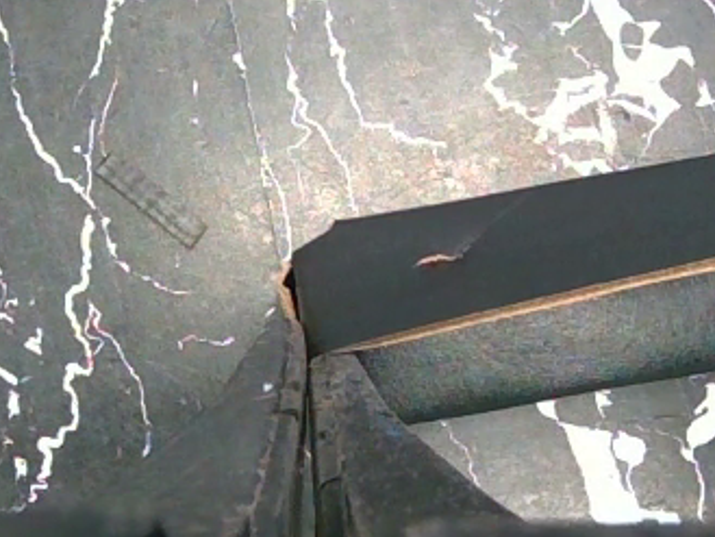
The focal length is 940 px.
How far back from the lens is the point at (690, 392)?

22.9 cm

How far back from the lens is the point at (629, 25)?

23.3 cm

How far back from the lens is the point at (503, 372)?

15.0 cm

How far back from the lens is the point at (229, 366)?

22.3 cm

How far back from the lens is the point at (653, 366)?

15.3 cm

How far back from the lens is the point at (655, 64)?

23.3 cm

